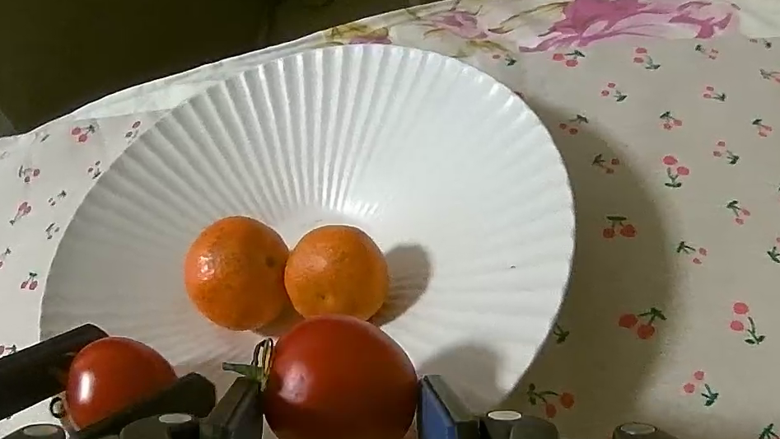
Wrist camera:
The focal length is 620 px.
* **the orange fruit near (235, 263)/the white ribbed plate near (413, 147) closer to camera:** the orange fruit
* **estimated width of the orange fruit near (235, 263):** 3.8 centimeters
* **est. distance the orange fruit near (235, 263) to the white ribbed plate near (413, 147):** 9.1 centimeters
